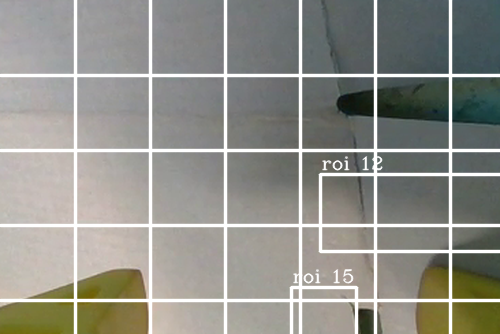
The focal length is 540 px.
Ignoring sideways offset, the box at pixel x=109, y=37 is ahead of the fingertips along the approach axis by 59 millimetres.
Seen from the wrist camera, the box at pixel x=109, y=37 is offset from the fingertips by 43 millimetres to the left.
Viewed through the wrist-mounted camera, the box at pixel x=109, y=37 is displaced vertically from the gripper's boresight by 26 millimetres up.
